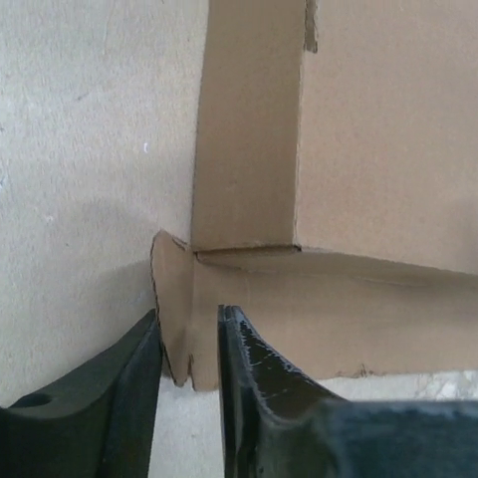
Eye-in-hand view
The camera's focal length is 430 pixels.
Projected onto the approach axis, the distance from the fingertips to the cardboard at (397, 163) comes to 0.04 m.
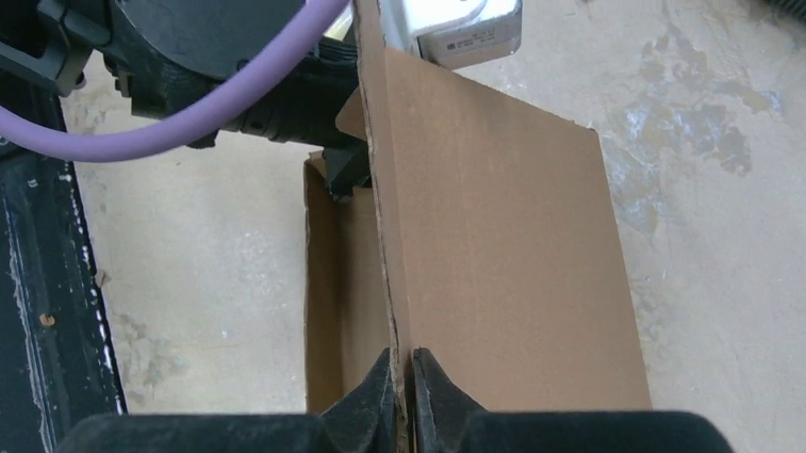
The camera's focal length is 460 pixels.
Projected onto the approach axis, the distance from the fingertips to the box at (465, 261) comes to 0.04 m.
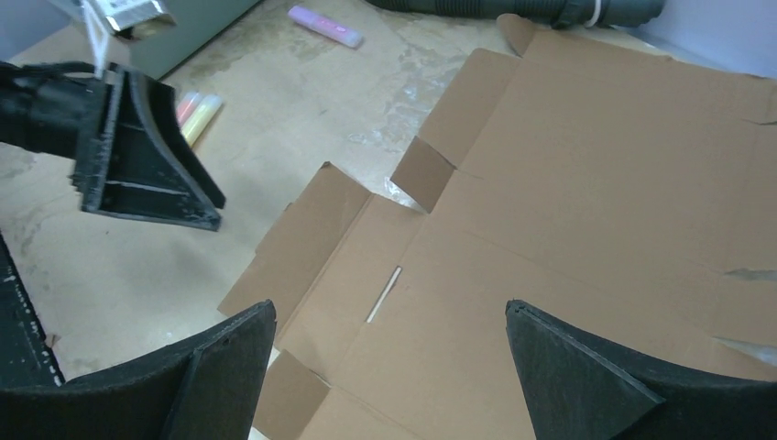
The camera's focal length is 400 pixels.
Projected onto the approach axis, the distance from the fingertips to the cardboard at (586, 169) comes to 0.23 m.
